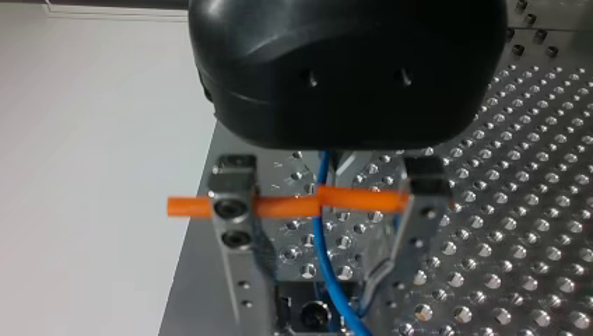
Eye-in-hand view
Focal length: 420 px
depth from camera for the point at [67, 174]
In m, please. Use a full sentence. The camera is separated from the point at [67, 174] by 0.303 m.
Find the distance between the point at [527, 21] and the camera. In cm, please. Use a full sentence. Along the camera's viewing axis, the point at [527, 21] is 42.4 cm out.
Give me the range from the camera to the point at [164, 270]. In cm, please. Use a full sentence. The point at [164, 270] lies at roughly 24.9 cm from the camera.
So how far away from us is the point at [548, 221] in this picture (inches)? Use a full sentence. Looking through the camera, the point at [548, 221] is about 10.3 in away.
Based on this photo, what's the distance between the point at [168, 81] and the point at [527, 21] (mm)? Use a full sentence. The Euclidean distance from the point at [168, 81] to the point at [527, 21] measures 354 mm.
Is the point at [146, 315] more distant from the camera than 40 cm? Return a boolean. False
